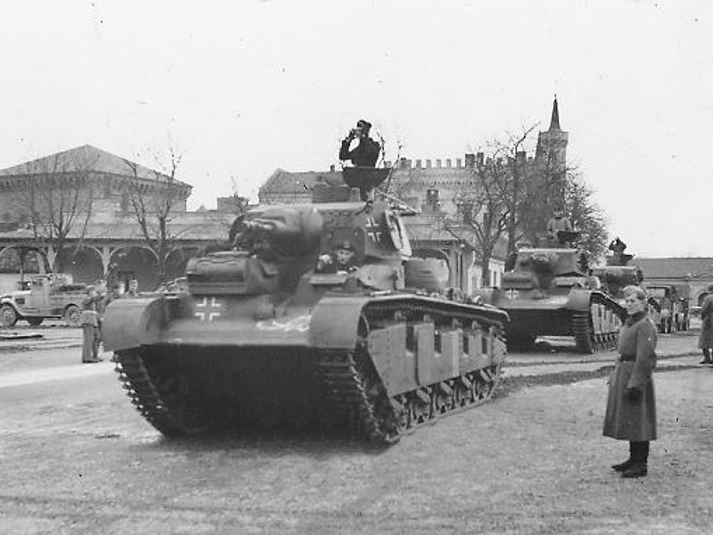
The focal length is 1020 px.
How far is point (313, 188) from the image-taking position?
41.6ft

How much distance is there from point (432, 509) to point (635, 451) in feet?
7.14

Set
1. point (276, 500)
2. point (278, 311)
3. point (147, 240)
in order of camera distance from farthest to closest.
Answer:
point (147, 240) > point (278, 311) > point (276, 500)

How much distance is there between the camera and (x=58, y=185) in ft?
200

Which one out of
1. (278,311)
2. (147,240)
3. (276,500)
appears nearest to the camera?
(276,500)

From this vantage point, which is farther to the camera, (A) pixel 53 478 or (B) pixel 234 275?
(B) pixel 234 275

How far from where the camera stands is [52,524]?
689cm

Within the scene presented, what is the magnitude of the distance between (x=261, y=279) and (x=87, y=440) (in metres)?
2.55

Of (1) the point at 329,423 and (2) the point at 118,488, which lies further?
(1) the point at 329,423

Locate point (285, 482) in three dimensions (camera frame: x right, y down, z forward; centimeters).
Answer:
(-59, 176, 831)

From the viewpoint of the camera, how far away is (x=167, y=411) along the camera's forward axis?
10.4m

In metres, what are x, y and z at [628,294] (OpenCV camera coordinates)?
(2.25, 0.23, 8.46)

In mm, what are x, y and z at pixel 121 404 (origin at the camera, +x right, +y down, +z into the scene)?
(-3259, 1891, 14035)

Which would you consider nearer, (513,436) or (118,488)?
(118,488)

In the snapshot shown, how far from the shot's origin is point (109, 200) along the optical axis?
2660 inches

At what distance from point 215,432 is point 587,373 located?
8.73 meters

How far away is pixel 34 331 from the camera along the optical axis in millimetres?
33229

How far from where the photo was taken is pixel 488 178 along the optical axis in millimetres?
54049

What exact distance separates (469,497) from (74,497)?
119 inches

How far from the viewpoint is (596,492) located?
7884mm

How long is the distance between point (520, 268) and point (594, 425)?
12083 mm

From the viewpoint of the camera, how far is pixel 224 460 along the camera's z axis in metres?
9.39

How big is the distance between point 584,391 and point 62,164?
56713 millimetres
